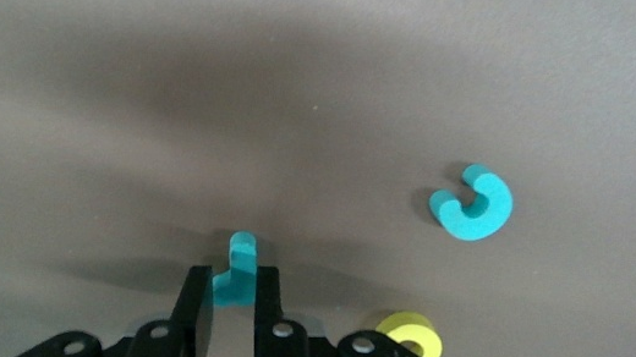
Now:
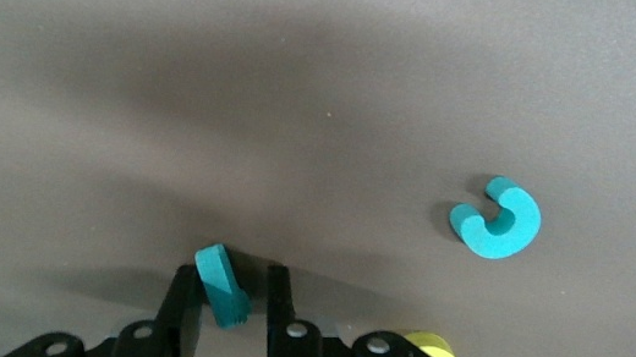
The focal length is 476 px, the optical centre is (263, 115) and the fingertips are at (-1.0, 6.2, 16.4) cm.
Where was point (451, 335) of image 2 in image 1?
[433, 313]
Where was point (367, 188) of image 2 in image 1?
[352, 177]
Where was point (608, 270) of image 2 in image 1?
[576, 250]
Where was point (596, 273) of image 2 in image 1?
[565, 253]
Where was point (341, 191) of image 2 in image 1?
[328, 180]
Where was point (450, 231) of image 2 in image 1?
[430, 216]
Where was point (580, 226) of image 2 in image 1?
[549, 209]
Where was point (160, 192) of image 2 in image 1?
[161, 184]
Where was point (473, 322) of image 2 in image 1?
[453, 301]
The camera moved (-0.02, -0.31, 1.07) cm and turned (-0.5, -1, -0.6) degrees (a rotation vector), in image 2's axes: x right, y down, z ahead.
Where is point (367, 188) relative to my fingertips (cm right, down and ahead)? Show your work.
Same point in image 1: (352, 177)
Lens distortion: small
Corrected for the turn = (352, 177) rotated by (0.5, 1, 0.6) degrees = (360, 174)
Parallax in y = 174 - 188 = -14 px
Pixels from centre = 174 - 115 = 59 px
Depth = (focal length * move down - pixels from centre * move ahead) / parallax = (476 * (-0.31) - 59 * 1.07) / (-14) = (-147.56 - 63.13) / (-14) = -210.69 / (-14) = 15.0 cm
Right of the camera = (x - centre x) * depth / focal length = (367 - 263) * 15.0 / 476 = 3.3 cm
Down from the camera = (y - centre y) * depth / focal length = (188 - 115) * 15.0 / 476 = 2.3 cm
From the fingertips = (right, down, depth) - fingertips = (3.3, 2.3, 15.0) - (-1.0, 6.2, 16.4) = (4.3, -3.9, -1.4) cm
Would closing now pinch that exact spot? no
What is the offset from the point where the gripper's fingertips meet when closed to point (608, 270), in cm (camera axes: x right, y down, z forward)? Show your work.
Same point in image 1: (576, 250)
Lens distortion: small
Corrected for the turn = (576, 250) rotated by (0.5, 1, 0.6) degrees = (586, 250)
Parallax in x = 586 - 608 = -22 px
Pixels from centre = 586 - 263 = 323 px
Depth = (focal length * move right - pixels from centre * move ahead) / parallax = (476 * (-0.02) - 323 * 1.07) / (-22) = (-9.52 - 345.61) / (-22) = -355.13 / (-22) = 16.1 cm
Right of the camera ≈ 11.8 cm
Down from the camera ≈ 5.4 cm
From the fingertips = (right, down, depth) - fingertips = (11.8, 5.4, 16.1) - (-1.0, 6.2, 16.4) = (12.8, -0.8, -0.3) cm
Would closing now pinch that exact spot? no
